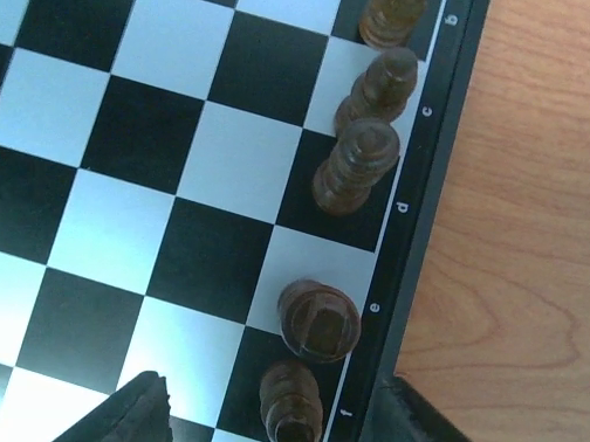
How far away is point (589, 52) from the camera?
0.563 ft

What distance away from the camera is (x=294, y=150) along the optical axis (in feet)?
0.47

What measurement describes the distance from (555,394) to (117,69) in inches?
7.07

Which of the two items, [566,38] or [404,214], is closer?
[404,214]

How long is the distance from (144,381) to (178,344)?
54mm

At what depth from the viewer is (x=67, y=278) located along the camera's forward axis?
135 mm

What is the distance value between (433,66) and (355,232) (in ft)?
0.20

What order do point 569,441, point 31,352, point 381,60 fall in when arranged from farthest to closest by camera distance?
point 569,441 > point 31,352 > point 381,60

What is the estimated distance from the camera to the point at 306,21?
14.9 centimetres

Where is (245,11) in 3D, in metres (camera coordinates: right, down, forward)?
(-0.016, -0.067, 0.149)

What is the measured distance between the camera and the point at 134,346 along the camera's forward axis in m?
0.13

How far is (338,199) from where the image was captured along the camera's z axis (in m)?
0.13

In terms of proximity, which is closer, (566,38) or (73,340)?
(73,340)

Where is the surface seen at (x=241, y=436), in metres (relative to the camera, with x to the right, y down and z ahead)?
(-0.016, 0.064, 0.132)

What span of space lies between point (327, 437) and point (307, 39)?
123mm

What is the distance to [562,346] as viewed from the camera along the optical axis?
15.8 cm

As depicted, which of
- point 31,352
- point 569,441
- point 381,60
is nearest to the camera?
point 381,60

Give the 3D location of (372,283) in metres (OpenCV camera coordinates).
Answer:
(0.023, 0.019, 0.140)

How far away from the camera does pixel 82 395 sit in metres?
0.13

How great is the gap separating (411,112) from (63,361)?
13.1 cm

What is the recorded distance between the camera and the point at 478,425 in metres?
0.15

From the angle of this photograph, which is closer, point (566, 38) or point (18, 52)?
point (18, 52)

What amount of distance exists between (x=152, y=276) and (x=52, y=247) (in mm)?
32
